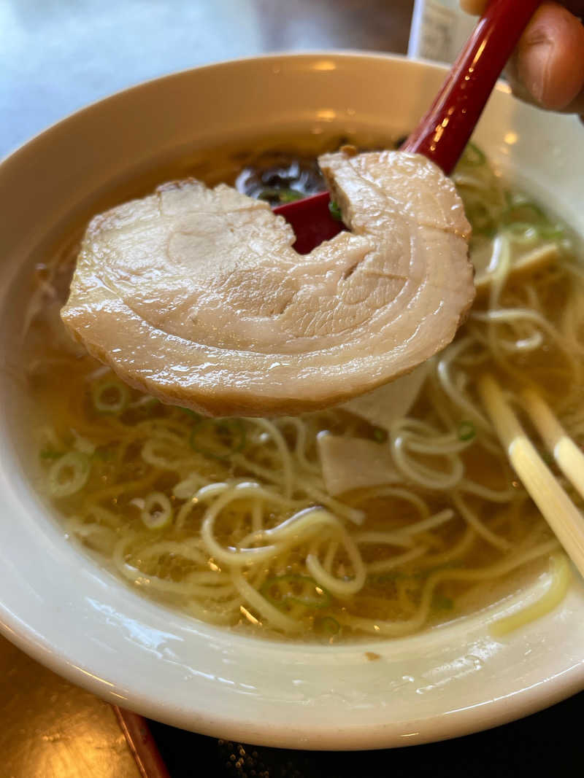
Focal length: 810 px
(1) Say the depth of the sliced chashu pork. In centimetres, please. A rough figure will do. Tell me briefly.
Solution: 19 cm, roughly.
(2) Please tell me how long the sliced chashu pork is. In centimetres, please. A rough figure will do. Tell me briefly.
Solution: Maybe 10 cm.
